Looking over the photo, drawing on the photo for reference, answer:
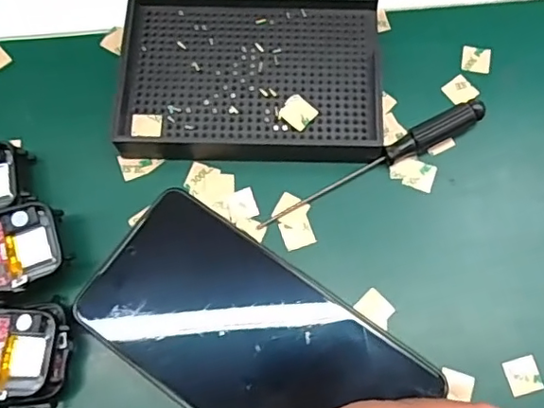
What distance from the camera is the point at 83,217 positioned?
30.0cm

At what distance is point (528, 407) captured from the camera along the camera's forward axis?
0.872 ft

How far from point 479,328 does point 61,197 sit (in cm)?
22.0

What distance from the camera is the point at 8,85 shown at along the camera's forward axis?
12.85 inches

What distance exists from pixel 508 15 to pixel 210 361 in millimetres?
251

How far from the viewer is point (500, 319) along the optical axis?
0.913 ft

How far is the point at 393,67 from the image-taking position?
1.040ft

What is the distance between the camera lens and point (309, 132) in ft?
0.966

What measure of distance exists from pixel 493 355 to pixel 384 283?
0.199 ft

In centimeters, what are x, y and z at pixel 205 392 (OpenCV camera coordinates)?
(-2.9, 8.4, 26.7)

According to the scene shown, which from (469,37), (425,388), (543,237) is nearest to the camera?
(425,388)

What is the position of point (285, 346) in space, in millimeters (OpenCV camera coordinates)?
(6, 65, 267)

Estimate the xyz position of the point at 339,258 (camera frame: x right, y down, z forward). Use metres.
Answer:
(0.034, 0.027, 0.289)

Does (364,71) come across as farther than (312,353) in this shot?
Yes

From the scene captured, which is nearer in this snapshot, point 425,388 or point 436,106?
point 425,388

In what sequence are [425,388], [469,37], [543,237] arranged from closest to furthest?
1. [425,388]
2. [543,237]
3. [469,37]

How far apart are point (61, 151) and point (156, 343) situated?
11.7cm

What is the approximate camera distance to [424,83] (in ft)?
1.028

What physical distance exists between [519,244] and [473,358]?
0.062 metres

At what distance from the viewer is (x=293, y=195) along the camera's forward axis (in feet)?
0.980

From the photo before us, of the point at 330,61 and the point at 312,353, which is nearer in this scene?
the point at 312,353

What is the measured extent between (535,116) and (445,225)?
0.082 metres

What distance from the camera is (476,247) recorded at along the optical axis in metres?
0.289
